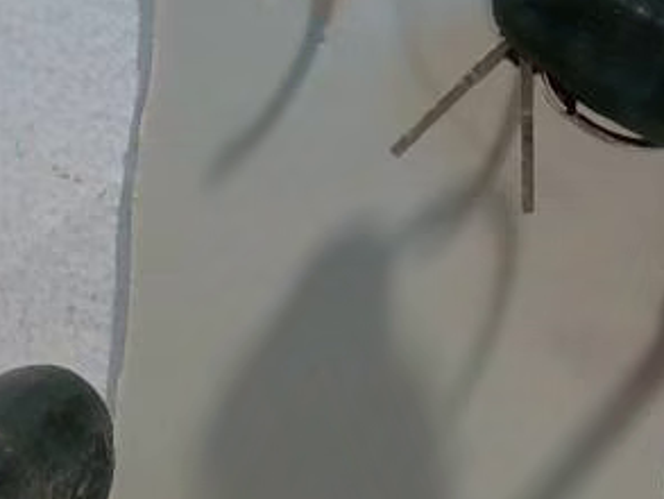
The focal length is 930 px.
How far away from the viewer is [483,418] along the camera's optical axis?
26.0 centimetres

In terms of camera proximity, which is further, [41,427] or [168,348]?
[168,348]

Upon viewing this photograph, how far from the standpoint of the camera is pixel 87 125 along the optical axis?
0.244m

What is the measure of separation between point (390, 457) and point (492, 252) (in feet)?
0.214

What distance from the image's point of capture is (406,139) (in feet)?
0.808

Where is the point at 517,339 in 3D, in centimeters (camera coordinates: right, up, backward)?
(5.2, -2.5, -25.7)

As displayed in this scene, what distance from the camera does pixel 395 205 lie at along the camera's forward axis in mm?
249

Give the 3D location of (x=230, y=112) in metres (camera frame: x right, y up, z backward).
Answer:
(-0.026, 0.035, -0.243)

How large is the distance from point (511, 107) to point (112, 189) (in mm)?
108

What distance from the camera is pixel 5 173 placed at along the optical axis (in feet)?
0.802

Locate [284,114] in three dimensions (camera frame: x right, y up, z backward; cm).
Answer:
(-1.2, 3.5, -24.4)

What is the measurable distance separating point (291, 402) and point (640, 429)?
0.102 metres

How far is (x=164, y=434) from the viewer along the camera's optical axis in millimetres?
256

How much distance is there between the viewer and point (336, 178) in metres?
0.247

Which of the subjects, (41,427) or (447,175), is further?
(447,175)

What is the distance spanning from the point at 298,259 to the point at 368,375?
38 millimetres

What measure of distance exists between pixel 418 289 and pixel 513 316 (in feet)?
0.092

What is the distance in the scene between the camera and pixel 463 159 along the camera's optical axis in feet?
0.813

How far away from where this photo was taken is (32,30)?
0.239 m

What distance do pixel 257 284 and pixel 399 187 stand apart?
0.153 feet

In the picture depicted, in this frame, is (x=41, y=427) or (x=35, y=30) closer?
(x=41, y=427)
